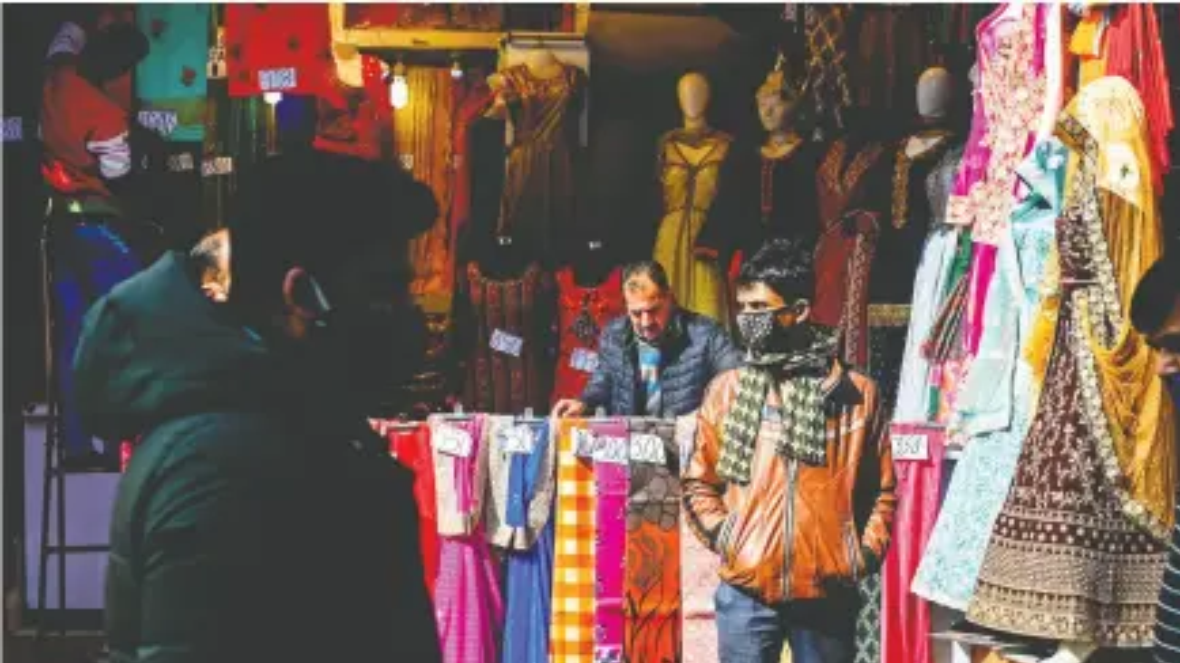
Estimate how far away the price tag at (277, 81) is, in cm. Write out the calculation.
Opposite edges: (257, 80), (298, 79)
Real span ≈ 21.8 cm
Apparent span = √((298 − 257)² + (80 − 79)²) = 41 px
Focal length ≈ 1830 px
Depth = focal length × real span / apparent span = 1830 × 21.8 / 41 = 973.0 cm
